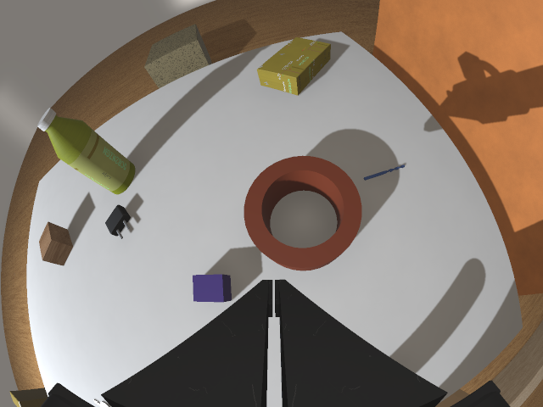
> Please tell me the depth of the charger at <118, 220> as seen from the camera. Report lengths in mm. Format: JSON
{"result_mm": 260}
> Would you say the box at <294, 65> sits under 100 millimetres away from the camera? Format: JSON
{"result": false}
> Distance of the bottle at <87, 152> from the lens, in mm? Format: JSON
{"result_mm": 211}
> If I'm looking through this camera, how far away is the cube at <55, 244>, in mm? Format: JSON
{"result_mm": 245}
